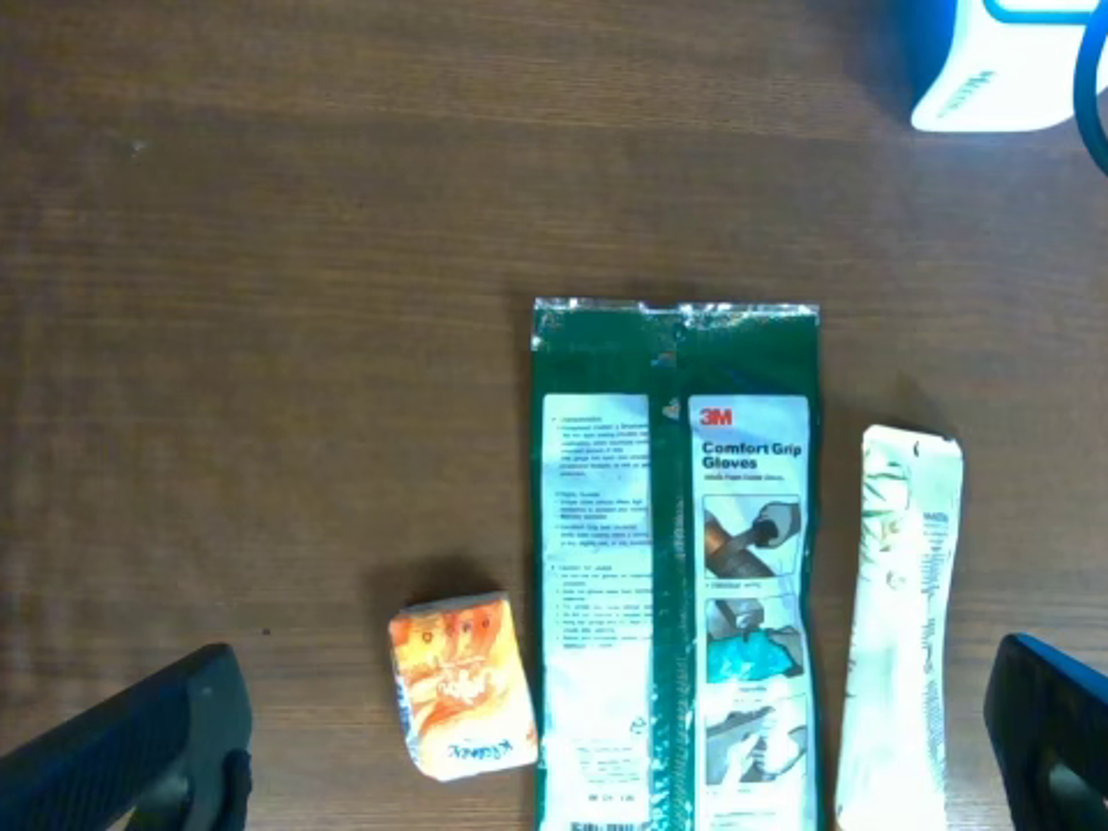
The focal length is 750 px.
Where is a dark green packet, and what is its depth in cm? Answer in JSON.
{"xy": [675, 388], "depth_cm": 36.5}
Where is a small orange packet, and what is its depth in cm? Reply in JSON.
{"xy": [465, 700], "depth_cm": 32.7}
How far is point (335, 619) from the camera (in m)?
0.350
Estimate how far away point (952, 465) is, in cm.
36.7
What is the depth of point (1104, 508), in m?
0.394
